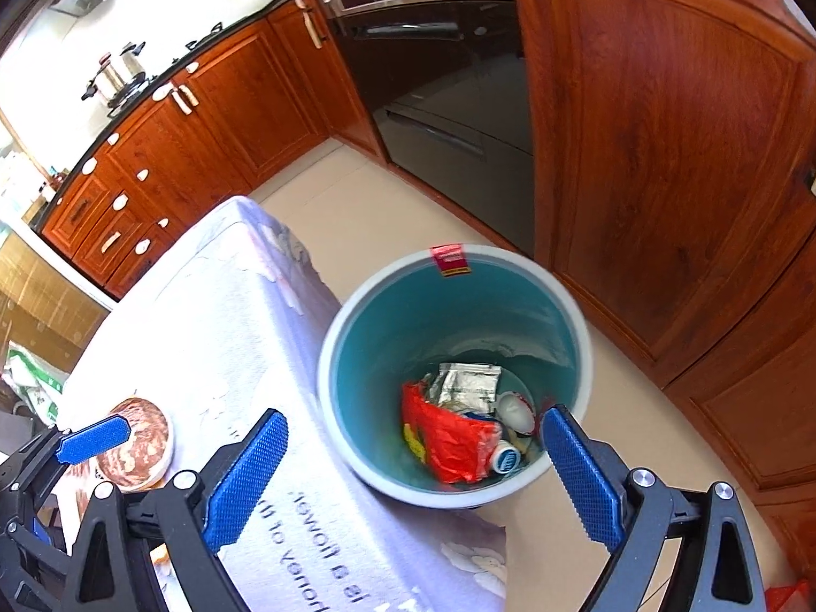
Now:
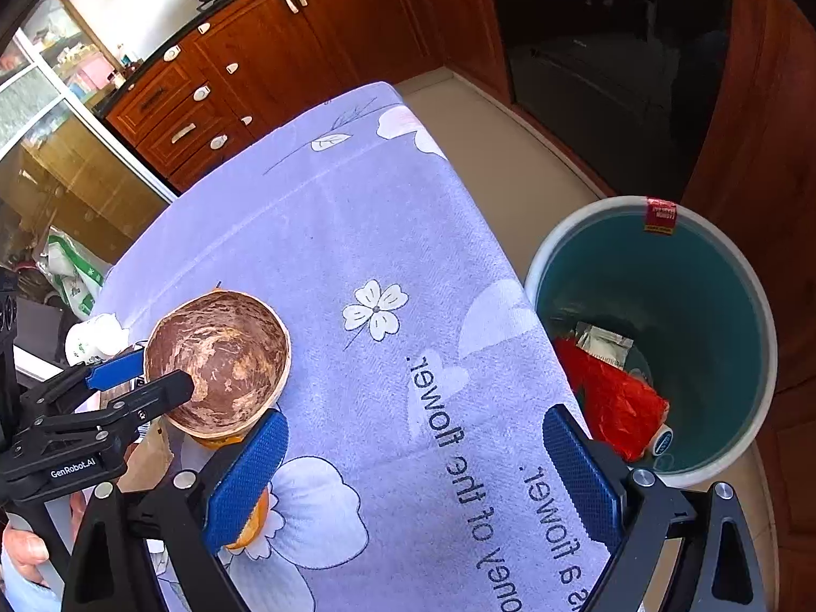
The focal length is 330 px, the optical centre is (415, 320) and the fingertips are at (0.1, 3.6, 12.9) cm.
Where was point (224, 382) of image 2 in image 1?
[143, 457]
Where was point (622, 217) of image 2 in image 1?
[417, 272]
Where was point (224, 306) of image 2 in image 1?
[135, 407]
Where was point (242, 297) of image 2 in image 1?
[144, 400]
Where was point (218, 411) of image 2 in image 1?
[141, 476]
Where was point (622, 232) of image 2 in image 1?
[425, 283]
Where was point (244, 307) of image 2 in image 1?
[147, 407]
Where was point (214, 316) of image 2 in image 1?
[131, 414]
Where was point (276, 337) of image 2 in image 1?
[166, 425]
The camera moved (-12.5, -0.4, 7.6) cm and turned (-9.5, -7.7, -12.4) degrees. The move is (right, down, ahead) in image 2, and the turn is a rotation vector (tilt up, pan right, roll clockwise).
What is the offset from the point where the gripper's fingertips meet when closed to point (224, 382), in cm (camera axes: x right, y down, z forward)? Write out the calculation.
In image 1: (143, 457)
Lens distortion: too large to triangulate
Depth: about 19.4 cm
Right of the camera: about -13.0 cm
Down from the camera: about 4.2 cm
Offset = (right, down, depth) - fingertips = (-13.0, 4.2, 19.4) - (0.1, 3.6, 12.9) = (-13.1, 0.6, 6.5) cm
If I closed now, would that point be between the fingertips? no
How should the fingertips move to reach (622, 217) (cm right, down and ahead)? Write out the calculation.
In image 1: (417, 272)
Lens distortion: too large to triangulate
Depth: about 23.6 cm
Right of the camera: about 18.1 cm
Down from the camera: about -9.0 cm
Offset = (right, down, depth) - fingertips = (18.1, -9.0, 23.6) - (0.1, 3.6, 12.9) = (18.0, -12.6, 10.7) cm
If I closed now, would that point be between the fingertips? no
